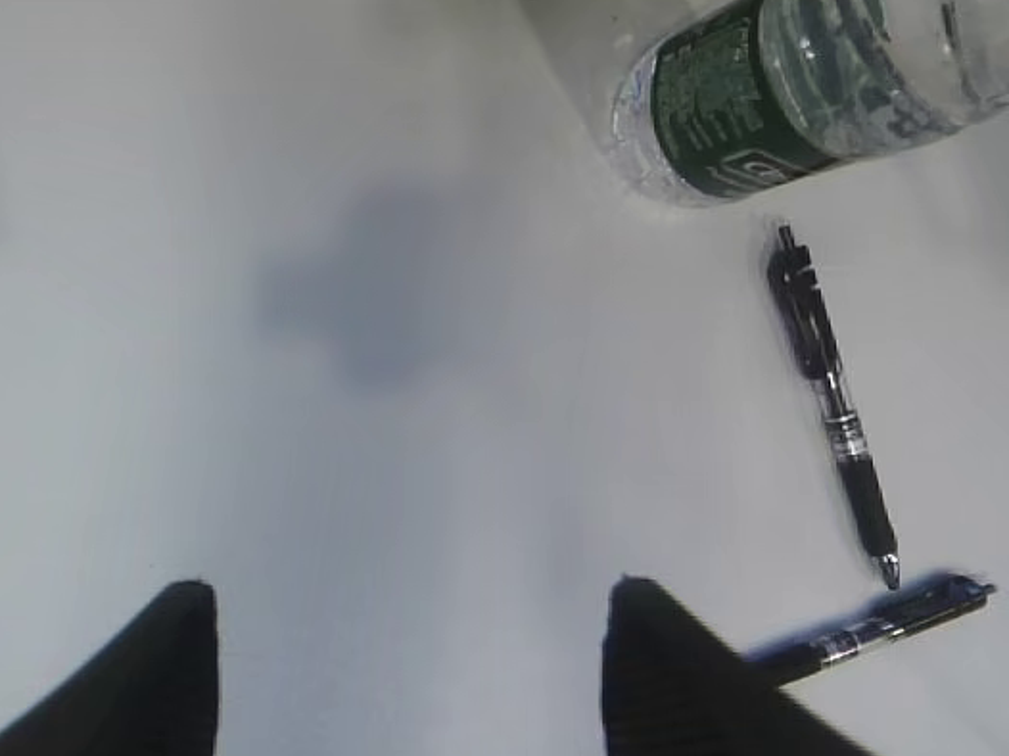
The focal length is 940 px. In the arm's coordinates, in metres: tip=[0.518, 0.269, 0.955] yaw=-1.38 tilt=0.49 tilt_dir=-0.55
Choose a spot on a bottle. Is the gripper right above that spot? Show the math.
Bottle: at (827, 68)
Where the gripper would land: (210, 496)
Error right in the picture ≈ 0.145 m
Error up in the picture ≈ 0.117 m
Picture right, in the arm's axes = (cos(yaw), sin(yaw)) = (cos(-1.38), sin(-1.38)) = (0.190, -0.982)
Picture up, in the arm's axes = (-sin(yaw), cos(yaw)) = (0.982, 0.190)
Move = error right × picture right + error up × picture up = 0.145 × (0.190, -0.982) + 0.117 × (0.982, 0.190) = (0.142, -0.120) m
Target = tip + move = (0.518, 0.269) + (0.142, -0.120) = (0.660, 0.149) m
Distance to move = √(0.142² + (-0.120)²) = 0.186 m
Lined up (within 0.02 m)? 0.186 ≥ 0.02, so no
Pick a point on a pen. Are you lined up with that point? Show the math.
Pen: at (793, 279)
Where the gripper would land: (210, 496)
Error right in the picture ≈ 0.214 m
Error up in the picture ≈ 0.075 m
Picture right, in the arm's axes = (cos(yaw), sin(yaw)) = (cos(-1.38), sin(-1.38)) = (0.190, -0.982)
Picture up, in the arm's axes = (-sin(yaw), cos(yaw)) = (0.982, 0.190)
Move = error right × picture right + error up × picture up = 0.214 × (0.190, -0.982) + 0.075 × (0.982, 0.190) = (0.114, -0.196) m
Target = tip + move = (0.518, 0.269) + (0.114, -0.196) = (0.632, 0.073) m
Distance to move = √(0.114² + (-0.196)²) = 0.227 m
Lined up (within 0.02 m)? 0.227 ≥ 0.02, so no
